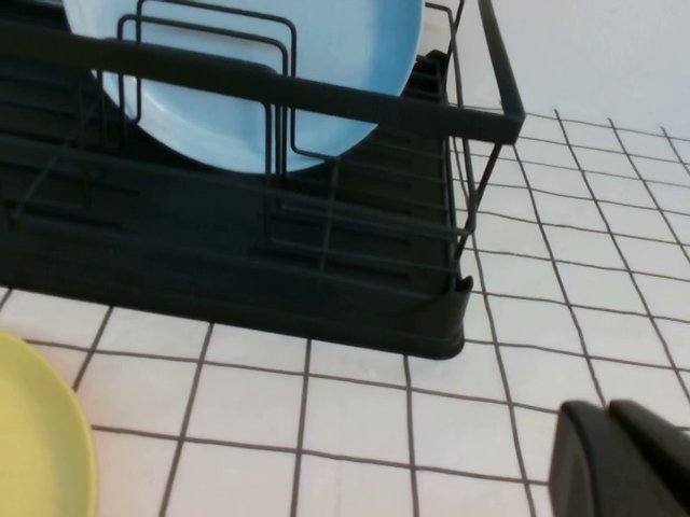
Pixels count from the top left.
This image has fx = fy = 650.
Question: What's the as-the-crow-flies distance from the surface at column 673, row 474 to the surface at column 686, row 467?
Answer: 0.002 metres

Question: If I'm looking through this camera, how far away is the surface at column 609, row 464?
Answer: 0.090 metres

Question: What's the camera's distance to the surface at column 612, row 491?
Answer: 0.084 metres

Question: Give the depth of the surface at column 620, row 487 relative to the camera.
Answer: 0.085 metres

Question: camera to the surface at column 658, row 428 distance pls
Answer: 0.101 metres

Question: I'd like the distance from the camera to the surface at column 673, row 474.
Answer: 0.089 metres

